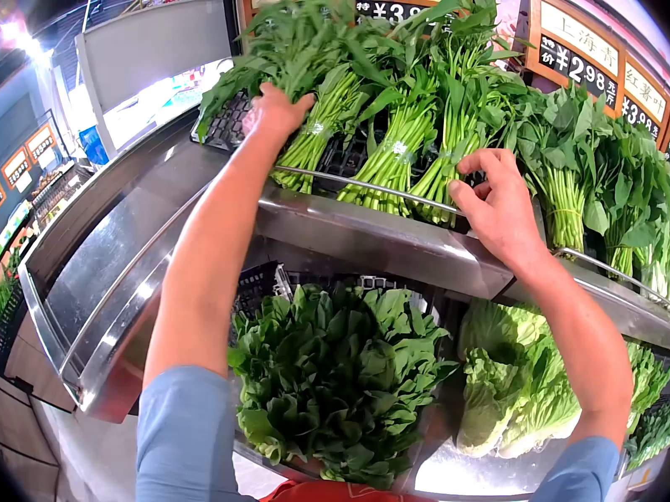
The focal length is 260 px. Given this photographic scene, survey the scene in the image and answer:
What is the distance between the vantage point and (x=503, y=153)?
0.226 meters

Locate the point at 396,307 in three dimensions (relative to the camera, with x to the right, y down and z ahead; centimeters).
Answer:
(12.0, 11.0, 48.4)

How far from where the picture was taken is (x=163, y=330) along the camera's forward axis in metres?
0.161

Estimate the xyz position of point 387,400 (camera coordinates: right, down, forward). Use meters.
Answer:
(0.084, 0.240, 0.357)

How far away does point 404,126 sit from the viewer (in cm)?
30.0

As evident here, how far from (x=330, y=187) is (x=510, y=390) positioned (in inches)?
18.19

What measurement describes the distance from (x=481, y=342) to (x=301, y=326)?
37.4cm

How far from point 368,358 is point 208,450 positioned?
32.5 centimetres

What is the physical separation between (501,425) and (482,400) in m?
0.080

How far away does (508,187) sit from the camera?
0.634 feet

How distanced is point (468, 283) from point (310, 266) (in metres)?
0.494

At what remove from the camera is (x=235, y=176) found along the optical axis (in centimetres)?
24.0

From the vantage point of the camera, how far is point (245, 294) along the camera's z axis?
1.811 feet

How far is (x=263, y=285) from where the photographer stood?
56.0 cm

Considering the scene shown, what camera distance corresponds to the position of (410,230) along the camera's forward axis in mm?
281

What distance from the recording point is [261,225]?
14.81 inches

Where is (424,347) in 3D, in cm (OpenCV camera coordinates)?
(16.4, 17.8, 42.8)
